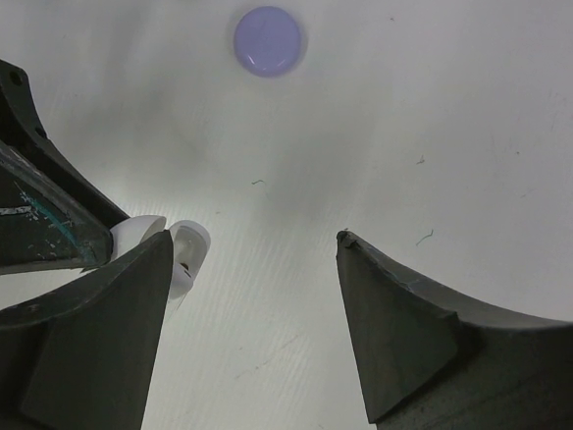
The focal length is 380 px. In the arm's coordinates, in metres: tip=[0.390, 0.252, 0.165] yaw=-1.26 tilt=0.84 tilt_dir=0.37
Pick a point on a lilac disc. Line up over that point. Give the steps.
Lilac disc: at (269, 37)
Where the gripper would land: (268, 207)
Gap right in the image ≈ 0.000 m
Gap up in the image ≈ 0.122 m
Image right, in the arm's axes = (cos(yaw), sin(yaw)) = (cos(-1.26), sin(-1.26)) = (0.306, -0.952)
Image up, in the arm's axes = (-sin(yaw), cos(yaw)) = (0.952, 0.306)
Move = gap right * image right + gap up * image up = 0.000 * (0.306, -0.952) + 0.122 * (0.952, 0.306) = (0.116, 0.037) m
Goal = tip + move = (0.390, 0.252) + (0.116, 0.037) = (0.506, 0.289) m
Distance to move = sqrt(0.116^2 + 0.037^2) = 0.122 m
Lined up already (within 0.02 m)? 0.122 >= 0.02, so no
